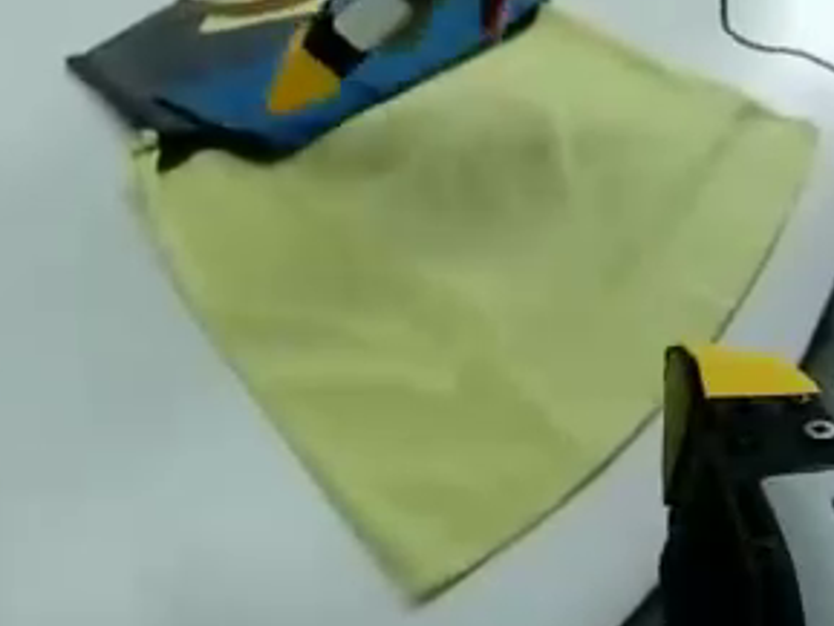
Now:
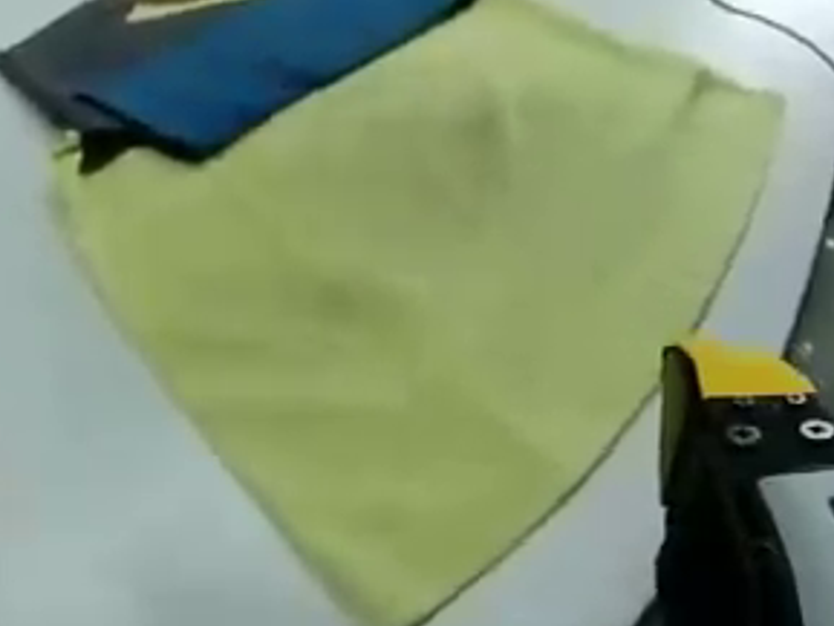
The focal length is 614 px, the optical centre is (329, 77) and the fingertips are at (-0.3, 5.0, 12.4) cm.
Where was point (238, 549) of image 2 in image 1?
[287, 513]
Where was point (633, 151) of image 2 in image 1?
[673, 172]
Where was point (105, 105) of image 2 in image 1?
[181, 108]
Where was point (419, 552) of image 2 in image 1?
[454, 520]
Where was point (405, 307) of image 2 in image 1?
[454, 303]
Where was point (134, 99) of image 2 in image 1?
[207, 104]
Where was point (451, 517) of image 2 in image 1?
[485, 490]
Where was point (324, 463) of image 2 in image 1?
[374, 438]
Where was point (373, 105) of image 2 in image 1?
[433, 117]
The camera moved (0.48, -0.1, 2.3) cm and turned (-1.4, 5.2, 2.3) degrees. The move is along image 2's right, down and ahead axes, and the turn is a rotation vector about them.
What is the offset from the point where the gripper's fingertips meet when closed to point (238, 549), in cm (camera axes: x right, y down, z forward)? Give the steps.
In image 1: (287, 513)
Lens distortion: too large to triangulate
Depth ≈ 13.3 cm
Right of the camera ≈ -2.6 cm
Down from the camera ≈ 13.2 cm
From the fingertips = (right, down, depth) - fingertips = (-2.6, 13.2, 13.3) - (-0.3, 5.0, 12.4) = (-2.3, 8.2, 0.9) cm
Between the fingers? no
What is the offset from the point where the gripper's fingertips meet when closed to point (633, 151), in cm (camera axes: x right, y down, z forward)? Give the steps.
In image 1: (673, 172)
Lens distortion: too large to triangulate
Depth ≈ 28.6 cm
Right of the camera ≈ 15.6 cm
Down from the camera ≈ 3.8 cm
From the fingertips = (right, down, depth) - fingertips = (15.6, 3.8, 28.6) - (-0.3, 5.0, 12.4) = (15.9, -1.2, 16.2) cm
Between the fingers? no
